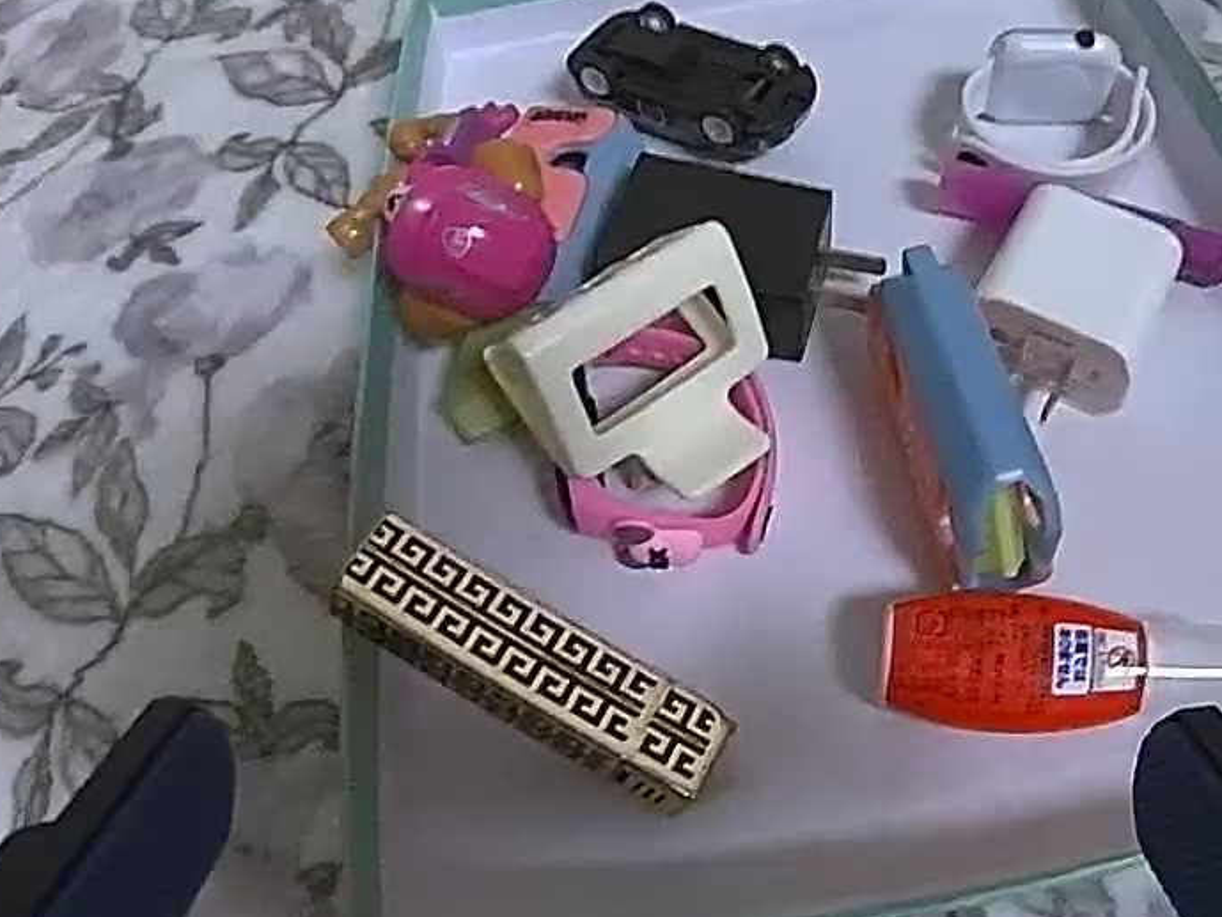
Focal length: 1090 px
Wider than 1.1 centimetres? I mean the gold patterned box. yes
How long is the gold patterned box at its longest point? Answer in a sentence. I'd guess 7.8 centimetres.
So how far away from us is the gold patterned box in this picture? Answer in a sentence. It's about 19.7 centimetres away.
